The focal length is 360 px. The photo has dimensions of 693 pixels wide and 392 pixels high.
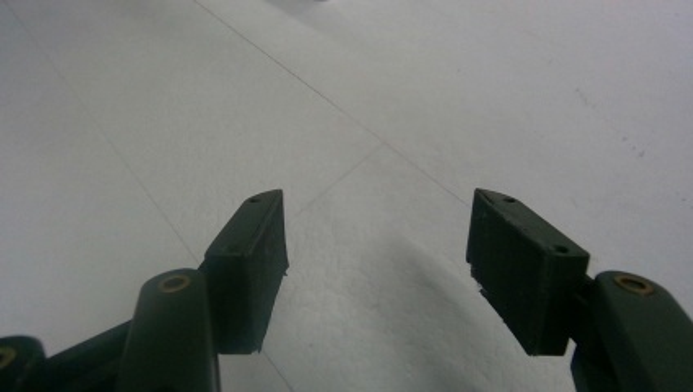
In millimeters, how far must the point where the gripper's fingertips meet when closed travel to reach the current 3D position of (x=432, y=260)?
38

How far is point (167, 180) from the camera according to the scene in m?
0.161

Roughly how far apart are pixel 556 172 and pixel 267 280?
13.1 cm

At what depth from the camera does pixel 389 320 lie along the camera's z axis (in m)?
0.125

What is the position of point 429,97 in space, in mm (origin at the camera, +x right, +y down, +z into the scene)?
(41, -49, 176)

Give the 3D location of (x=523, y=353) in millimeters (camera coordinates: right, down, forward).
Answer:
(59, 53, 117)

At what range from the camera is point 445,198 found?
5.81 inches

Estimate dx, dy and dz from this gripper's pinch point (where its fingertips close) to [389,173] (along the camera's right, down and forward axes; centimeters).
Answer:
(1.0, -1.6, 4.3)

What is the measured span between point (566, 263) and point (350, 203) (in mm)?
92

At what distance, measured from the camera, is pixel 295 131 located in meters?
0.170

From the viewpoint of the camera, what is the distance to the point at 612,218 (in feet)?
0.455

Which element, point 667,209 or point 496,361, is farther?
point 667,209

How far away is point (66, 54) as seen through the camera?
0.691 ft

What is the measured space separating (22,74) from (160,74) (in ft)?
0.277

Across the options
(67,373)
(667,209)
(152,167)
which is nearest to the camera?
(67,373)

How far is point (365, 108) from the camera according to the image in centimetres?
17.5

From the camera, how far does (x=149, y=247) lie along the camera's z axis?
5.72 inches

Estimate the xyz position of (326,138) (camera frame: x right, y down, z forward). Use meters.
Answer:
(-0.009, -0.027, 0.167)

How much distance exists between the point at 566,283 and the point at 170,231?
5.55 inches

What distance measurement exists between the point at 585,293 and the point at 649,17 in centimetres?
21.2

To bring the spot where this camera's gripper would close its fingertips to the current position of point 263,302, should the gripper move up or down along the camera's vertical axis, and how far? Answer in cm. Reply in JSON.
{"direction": "down", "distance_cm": 1.7}

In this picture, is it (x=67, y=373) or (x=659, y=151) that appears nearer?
(x=67, y=373)

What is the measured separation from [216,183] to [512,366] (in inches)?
5.31

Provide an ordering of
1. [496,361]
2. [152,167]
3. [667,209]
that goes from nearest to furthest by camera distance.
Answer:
[496,361] → [667,209] → [152,167]

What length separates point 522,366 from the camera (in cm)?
11.5

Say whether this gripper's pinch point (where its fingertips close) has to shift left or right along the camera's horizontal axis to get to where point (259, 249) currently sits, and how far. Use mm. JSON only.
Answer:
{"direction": "left", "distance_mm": 27}

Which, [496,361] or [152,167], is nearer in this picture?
[496,361]
